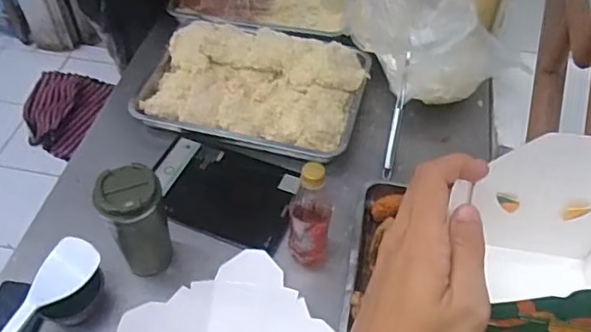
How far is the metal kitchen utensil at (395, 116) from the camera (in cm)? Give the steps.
Opposite edges: (409, 51), (386, 179)
Actual size ~ 22.4 cm
Size in pixels = sqrt((409 - 386)**2 + (179 - 51)**2) = 130 px
Focal length ~ 570 px
Depth = focal length * actual size / size in pixels = 570 * 22.4 / 130 = 98.2 cm
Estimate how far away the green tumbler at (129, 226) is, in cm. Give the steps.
Opposite edges: (119, 166), (148, 276)
Actual size ~ 15.7 cm
Size in pixels = sqrt((148 - 119)**2 + (276 - 166)**2) = 114 px
Depth = focal length * actual size / size in pixels = 570 * 15.7 / 114 = 78.5 cm
